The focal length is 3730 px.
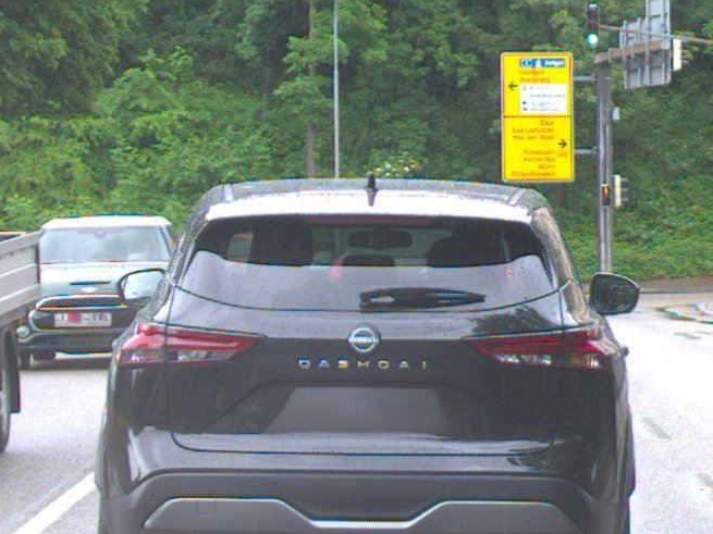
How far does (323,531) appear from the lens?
11835mm

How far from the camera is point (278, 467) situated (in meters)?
11.9

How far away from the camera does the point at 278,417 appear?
39.1ft

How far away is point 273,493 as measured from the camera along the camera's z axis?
1182 cm

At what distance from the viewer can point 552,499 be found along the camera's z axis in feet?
38.6

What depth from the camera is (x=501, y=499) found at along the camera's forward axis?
11.8 metres
